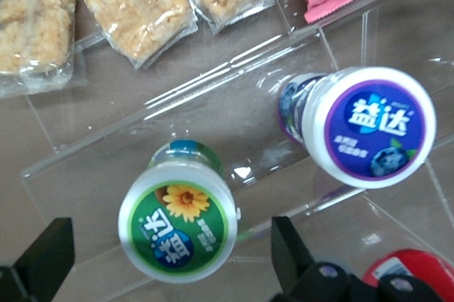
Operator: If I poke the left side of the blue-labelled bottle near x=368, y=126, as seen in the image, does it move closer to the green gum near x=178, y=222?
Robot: no
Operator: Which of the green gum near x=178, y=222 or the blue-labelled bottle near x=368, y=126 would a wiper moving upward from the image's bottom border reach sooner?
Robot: the green gum
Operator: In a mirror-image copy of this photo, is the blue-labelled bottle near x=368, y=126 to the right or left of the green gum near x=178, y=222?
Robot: left
